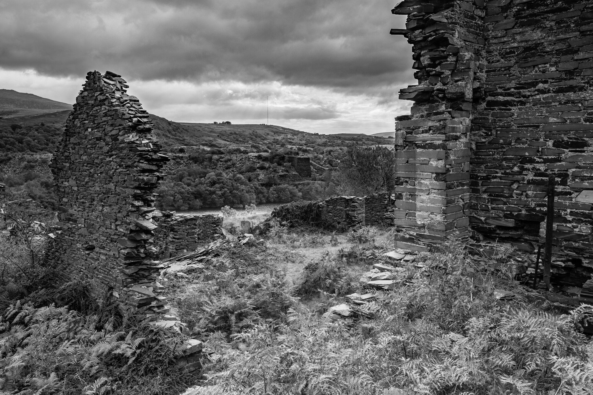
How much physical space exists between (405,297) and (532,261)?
104 inches

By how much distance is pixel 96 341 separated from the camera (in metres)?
5.17

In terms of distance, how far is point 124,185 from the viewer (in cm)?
593

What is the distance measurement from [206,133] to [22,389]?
181 feet

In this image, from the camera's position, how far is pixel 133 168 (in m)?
5.81

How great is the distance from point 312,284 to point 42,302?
5.67m

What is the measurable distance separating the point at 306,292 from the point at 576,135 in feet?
19.8

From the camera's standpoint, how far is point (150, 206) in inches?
242

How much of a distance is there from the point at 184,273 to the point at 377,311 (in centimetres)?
733

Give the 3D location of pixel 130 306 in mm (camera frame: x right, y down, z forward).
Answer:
(-2963, 1950, 5973)

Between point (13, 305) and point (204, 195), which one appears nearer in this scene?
point (13, 305)

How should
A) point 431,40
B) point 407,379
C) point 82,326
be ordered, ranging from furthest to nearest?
point 82,326
point 431,40
point 407,379

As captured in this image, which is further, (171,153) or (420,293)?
(171,153)

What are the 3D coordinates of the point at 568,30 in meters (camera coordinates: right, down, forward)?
(3.56, -2.19, 4.39)

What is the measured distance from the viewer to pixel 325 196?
30.7 meters

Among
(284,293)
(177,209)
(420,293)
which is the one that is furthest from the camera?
(177,209)

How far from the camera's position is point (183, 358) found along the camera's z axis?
5.22 m

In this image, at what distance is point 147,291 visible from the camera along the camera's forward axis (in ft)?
19.7

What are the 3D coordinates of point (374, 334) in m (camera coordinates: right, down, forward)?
(0.83, 1.47, 3.58)

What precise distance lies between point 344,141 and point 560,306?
6938 centimetres

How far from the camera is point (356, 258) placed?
10602 mm

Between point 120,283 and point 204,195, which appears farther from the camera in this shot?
point 204,195

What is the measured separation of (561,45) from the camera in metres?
4.43
